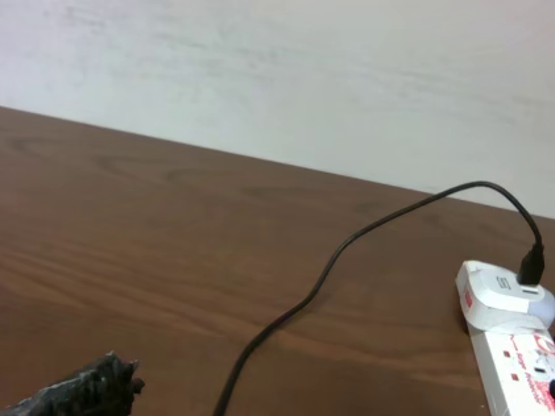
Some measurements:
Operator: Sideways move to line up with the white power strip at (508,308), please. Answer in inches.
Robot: right by 5.2 in
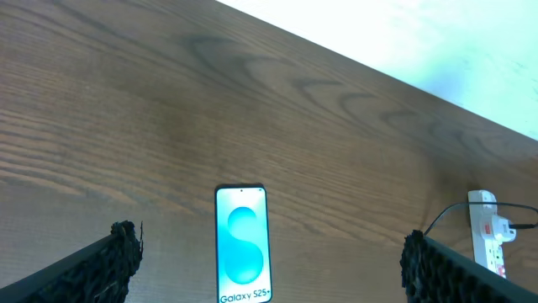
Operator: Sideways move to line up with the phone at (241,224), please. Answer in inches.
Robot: left by 1.6 in
